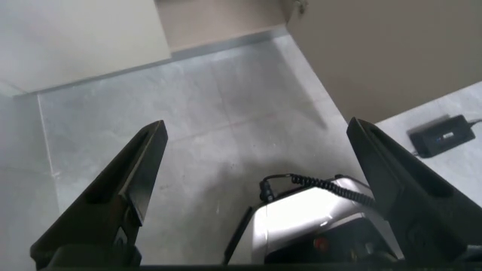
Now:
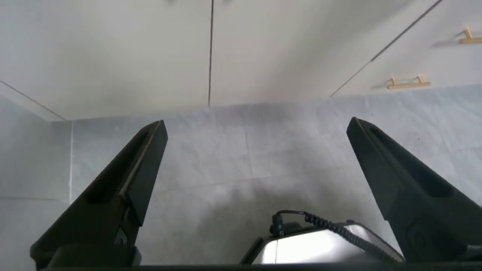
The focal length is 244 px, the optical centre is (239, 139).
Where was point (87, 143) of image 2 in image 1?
[58, 115]
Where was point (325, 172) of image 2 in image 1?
[303, 109]
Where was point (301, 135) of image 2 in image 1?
[274, 76]
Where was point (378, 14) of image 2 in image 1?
out of view
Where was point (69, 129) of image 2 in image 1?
[36, 103]
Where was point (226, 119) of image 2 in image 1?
[195, 71]
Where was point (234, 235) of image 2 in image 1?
[221, 182]
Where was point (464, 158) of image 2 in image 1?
hidden
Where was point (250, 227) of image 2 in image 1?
[235, 172]
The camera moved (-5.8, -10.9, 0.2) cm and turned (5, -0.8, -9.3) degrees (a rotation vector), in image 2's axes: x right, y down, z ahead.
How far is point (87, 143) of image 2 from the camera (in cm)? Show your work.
Same point in image 1: (58, 115)
Lens distortion: small
Corrected for the turn = (58, 115) rotated by (-5, 0.8, 9.3) degrees = (69, 108)
Shift in y = 108 - 143 = -35 px
Pixels from centre = 108 - 139 = -31 px
Depth = (focal length * move down - pixels from centre * move ahead) / shift = (244 * (-10.9) - (-31) * 0.2) / (-35) = (-2659.6 - (-6.2)) / (-35) = -2653.4 / (-35) = 75.8 cm
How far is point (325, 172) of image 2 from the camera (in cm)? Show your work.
Same point in image 1: (303, 109)
Lens distortion: small
Corrected for the turn = (303, 109) rotated by (-5, 0.8, 9.3) degrees = (309, 141)
Shift in y = 141 - 172 = -31 px
Pixels from centre = 141 - 139 = 2 px
Depth = (focal length * move down - pixels from centre * move ahead) / shift = (244 * (-10.9) - 2 * 0.2) / (-31) = (-2659.6 - 0.4) / (-31) = -2660 / (-31) = 85.8 cm
